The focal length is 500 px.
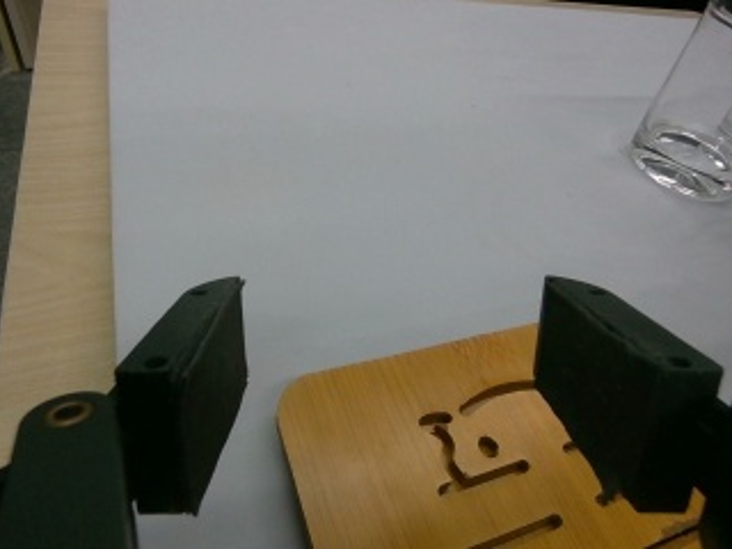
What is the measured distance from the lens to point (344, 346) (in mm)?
171

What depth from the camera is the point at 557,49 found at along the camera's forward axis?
1.379 feet

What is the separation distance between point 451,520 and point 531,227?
15.2 cm

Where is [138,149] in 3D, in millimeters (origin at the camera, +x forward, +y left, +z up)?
(224, 105, 57)

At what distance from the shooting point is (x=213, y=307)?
85 millimetres

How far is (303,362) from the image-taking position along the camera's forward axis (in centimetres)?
16.3

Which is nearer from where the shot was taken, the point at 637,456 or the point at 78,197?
the point at 637,456

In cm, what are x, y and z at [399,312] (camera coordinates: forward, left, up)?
(18.6, -1.2, -1.4)

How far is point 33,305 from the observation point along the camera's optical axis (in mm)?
178

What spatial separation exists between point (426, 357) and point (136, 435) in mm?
107

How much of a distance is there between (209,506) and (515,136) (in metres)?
0.260

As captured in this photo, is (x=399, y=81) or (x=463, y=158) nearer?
(x=463, y=158)

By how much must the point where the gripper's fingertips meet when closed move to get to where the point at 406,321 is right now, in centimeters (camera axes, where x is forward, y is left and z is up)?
(7.0, -0.9, -1.0)

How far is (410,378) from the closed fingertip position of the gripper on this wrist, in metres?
0.048

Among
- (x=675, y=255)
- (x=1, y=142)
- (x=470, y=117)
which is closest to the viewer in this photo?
(x=675, y=255)

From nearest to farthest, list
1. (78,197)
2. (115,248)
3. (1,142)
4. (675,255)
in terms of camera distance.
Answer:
(115,248)
(78,197)
(675,255)
(1,142)

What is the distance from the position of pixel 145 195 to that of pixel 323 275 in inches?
3.31

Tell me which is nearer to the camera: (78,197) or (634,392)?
(634,392)

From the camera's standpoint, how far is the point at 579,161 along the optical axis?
29.3 centimetres

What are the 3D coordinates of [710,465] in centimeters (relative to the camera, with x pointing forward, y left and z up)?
(6.8, -4.7, -2.6)

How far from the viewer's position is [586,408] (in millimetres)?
85

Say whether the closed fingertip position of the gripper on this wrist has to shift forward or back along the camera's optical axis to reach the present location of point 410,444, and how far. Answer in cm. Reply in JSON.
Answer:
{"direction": "forward", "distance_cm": 2.7}

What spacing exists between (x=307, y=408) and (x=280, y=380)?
0.019 metres

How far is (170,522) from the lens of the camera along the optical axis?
0.121m

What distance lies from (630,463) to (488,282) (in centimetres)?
13.6

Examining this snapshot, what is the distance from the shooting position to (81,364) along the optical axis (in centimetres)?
16.6

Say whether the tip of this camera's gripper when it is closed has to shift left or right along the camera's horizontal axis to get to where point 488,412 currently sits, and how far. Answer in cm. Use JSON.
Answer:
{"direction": "right", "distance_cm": 3.1}
